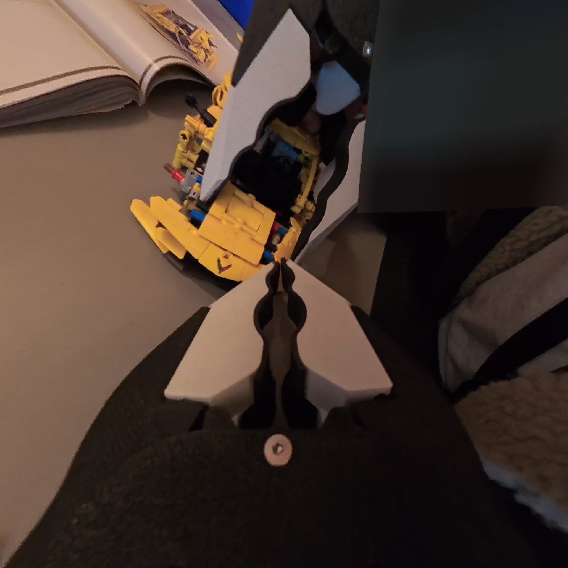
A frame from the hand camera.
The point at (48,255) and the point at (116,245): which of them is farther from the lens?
the point at (116,245)
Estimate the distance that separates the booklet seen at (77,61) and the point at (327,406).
0.241 m
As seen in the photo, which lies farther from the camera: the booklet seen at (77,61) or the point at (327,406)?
the booklet seen at (77,61)
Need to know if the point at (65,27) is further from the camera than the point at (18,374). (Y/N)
Y
